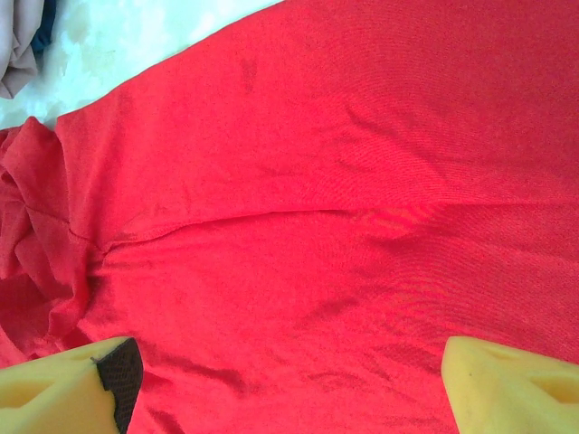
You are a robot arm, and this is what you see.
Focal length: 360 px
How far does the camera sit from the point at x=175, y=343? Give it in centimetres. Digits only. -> 27.2
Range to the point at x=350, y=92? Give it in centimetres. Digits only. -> 19.4
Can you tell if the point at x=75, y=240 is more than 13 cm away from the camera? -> yes
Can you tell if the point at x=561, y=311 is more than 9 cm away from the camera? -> yes
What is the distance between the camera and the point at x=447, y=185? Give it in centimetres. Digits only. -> 17.2
